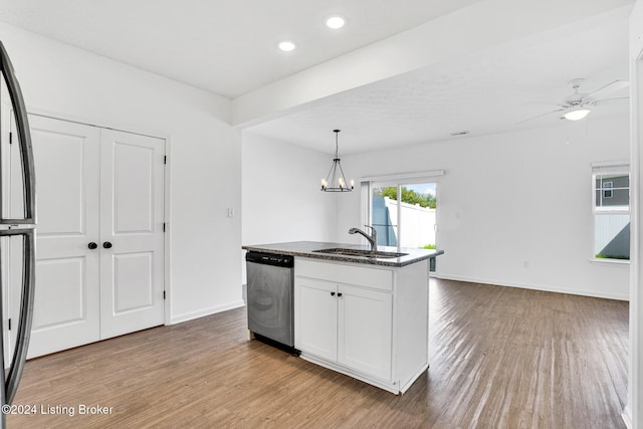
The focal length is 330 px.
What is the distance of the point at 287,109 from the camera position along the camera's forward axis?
357cm

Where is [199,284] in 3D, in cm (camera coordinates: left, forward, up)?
(145, 387, -84)

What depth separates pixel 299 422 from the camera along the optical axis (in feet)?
6.35

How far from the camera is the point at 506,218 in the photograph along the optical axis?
5.67m

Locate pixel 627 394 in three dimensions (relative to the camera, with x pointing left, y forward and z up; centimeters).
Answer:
(-199, 212, -117)

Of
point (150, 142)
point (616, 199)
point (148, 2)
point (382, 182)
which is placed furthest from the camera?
point (382, 182)

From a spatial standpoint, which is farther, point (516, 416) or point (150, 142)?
point (150, 142)

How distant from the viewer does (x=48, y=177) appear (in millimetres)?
2799

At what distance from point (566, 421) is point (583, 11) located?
8.11 feet

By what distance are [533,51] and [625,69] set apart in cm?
117

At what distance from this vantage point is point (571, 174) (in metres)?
5.11

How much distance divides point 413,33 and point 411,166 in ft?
14.0

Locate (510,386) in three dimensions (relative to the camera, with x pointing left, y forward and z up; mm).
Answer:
(-1364, 2348, -1238)

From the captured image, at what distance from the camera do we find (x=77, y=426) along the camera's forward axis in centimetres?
190

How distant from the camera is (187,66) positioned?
131 inches

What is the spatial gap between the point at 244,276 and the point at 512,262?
15.2 feet

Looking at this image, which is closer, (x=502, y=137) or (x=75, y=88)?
(x=75, y=88)

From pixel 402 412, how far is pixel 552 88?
3.77 meters

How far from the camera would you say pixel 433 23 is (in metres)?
2.50

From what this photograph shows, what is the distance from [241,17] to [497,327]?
12.8 feet

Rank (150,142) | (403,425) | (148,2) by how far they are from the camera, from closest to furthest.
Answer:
1. (403,425)
2. (148,2)
3. (150,142)

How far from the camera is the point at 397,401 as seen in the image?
2.15 meters

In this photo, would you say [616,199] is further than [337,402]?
Yes
